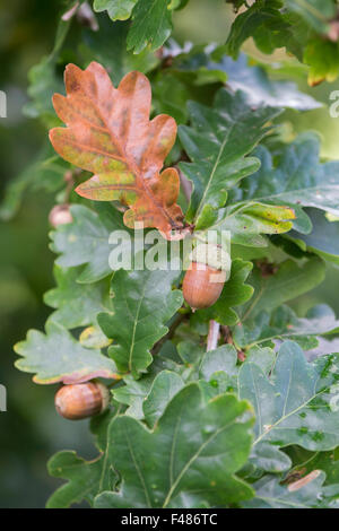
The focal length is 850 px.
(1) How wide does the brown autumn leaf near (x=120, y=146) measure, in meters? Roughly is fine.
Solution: 0.04 m, roughly.
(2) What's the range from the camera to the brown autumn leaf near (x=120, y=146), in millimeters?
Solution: The depth is 353 mm.
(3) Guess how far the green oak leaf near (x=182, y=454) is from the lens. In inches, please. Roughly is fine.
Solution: About 12 in.
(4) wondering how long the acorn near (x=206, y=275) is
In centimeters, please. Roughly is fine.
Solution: It comes to about 3 cm.
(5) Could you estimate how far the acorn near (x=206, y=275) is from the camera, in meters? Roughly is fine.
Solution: Approximately 0.35 m.
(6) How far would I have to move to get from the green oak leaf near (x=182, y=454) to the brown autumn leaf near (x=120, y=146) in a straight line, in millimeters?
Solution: Roughly 129 mm.
